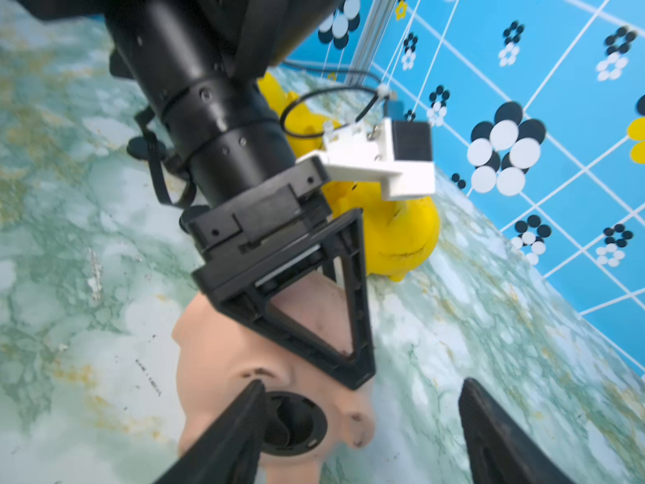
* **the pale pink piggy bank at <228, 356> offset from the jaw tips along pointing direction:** 0.026 meters.
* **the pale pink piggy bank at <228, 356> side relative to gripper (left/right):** Left.
